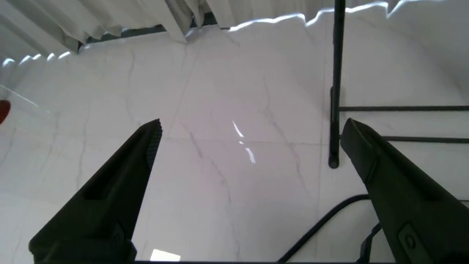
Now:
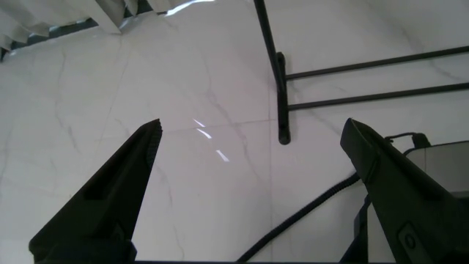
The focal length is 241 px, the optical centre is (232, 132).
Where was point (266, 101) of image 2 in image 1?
[319, 127]
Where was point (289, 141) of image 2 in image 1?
[337, 166]
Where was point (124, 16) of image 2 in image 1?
[190, 26]
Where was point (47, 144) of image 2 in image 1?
[119, 135]
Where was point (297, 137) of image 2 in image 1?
[346, 164]
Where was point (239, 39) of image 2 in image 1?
[298, 65]
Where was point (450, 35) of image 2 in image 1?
out of view
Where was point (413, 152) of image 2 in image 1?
hidden
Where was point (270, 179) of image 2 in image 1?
[318, 197]
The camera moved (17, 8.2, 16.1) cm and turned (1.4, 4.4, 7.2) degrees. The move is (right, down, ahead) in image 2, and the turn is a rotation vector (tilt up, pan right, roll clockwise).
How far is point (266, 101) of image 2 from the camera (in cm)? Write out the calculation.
Same point in image 1: (319, 127)
Lens distortion: small
Without the rotation = (319, 127) rotated by (-1.4, -4.4, -7.2) degrees = (298, 123)
Shift in x = 298 - 266 = 32 px
Pixels from centre = 298 - 232 = 66 px
Depth = (focal length * move right - pixels from centre * move ahead) / shift = (241 * 17 - 66 * 16.1) / 32 = (4097 - 1062.6) / 32 = 3034.4 / 32 = 94.8 cm
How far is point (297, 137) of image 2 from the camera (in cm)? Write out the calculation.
Same point in image 1: (346, 164)
Lens distortion: small
Without the rotation = (346, 164) rotated by (-1.4, -4.4, -7.2) degrees = (328, 156)
Shift in x = 328 - 297 = 31 px
Pixels from centre = 328 - 232 = 96 px
Depth = (focal length * move right - pixels from centre * move ahead) / shift = (241 * 17 - 96 * 16.1) / 31 = (4097 - 1545.6) / 31 = 2551.4 / 31 = 82.3 cm
